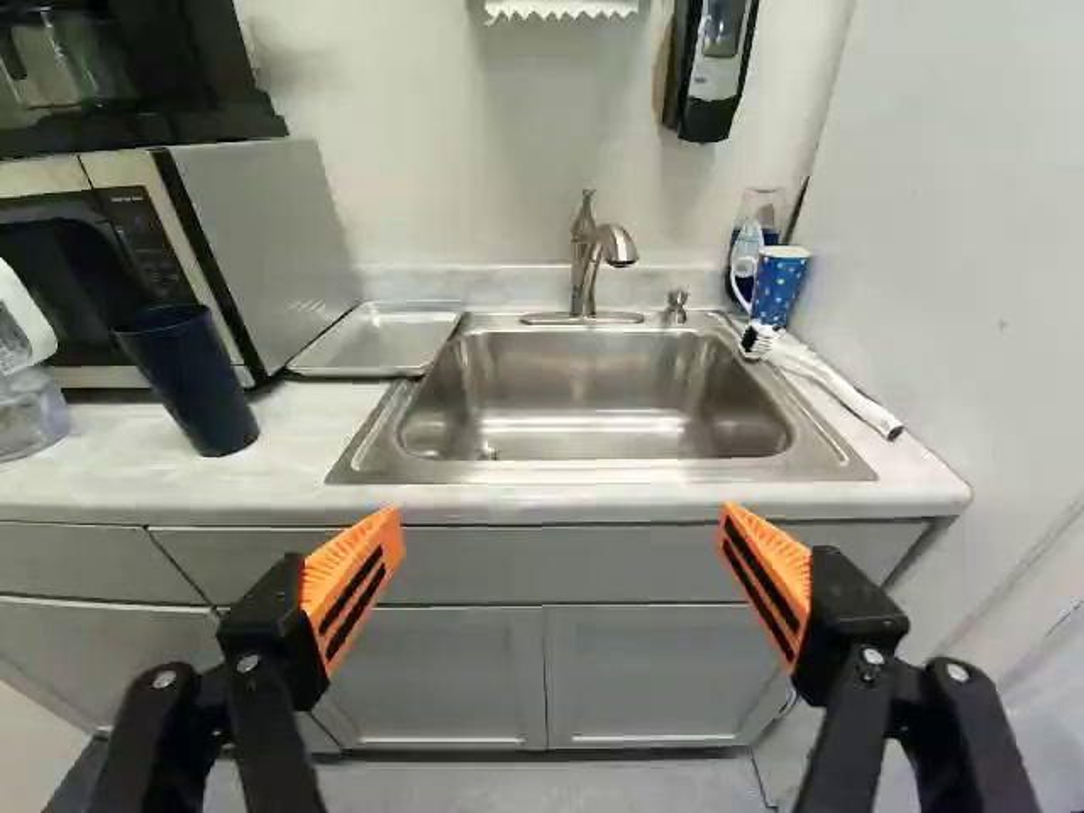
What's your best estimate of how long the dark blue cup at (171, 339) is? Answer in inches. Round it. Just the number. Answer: 7
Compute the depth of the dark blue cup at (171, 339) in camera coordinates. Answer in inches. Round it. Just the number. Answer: 15
